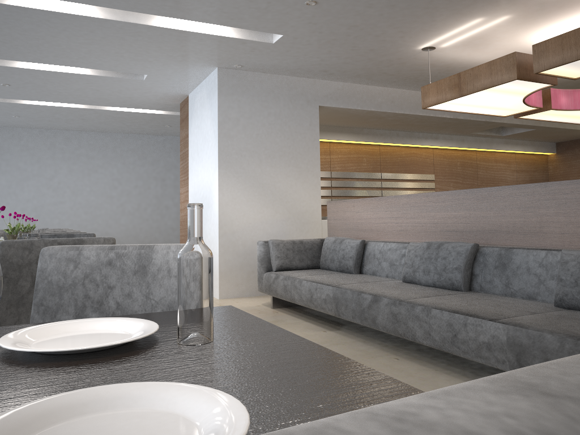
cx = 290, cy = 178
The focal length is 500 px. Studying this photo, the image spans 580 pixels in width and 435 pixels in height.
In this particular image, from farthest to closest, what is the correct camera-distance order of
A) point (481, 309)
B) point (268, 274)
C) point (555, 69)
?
point (268, 274) → point (555, 69) → point (481, 309)

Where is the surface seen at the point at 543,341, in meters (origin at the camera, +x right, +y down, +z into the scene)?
(1.03, 0.66, 2.03)

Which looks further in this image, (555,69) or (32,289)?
(555,69)

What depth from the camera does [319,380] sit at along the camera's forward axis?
0.54 metres

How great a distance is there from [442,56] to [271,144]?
2.06 m

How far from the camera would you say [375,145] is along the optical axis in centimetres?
785

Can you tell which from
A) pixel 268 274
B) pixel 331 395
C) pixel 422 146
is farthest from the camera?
pixel 422 146

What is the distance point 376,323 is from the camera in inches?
121

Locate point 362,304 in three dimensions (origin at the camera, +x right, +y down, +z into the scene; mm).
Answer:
(463, 810, 3211)

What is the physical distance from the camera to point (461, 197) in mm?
3569

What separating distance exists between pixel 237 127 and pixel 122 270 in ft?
14.8

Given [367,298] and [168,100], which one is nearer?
[367,298]

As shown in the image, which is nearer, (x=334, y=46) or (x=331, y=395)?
(x=331, y=395)

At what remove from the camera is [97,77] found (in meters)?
5.77

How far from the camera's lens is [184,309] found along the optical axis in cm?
70

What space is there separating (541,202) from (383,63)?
9.43 ft

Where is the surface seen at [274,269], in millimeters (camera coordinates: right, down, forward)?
(-139, 851, 4640)

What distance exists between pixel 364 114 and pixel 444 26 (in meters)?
2.21

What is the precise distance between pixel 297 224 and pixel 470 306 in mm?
3244

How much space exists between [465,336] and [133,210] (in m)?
7.90

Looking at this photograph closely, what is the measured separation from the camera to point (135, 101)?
696 cm

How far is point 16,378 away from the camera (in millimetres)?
566

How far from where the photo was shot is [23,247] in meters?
1.68
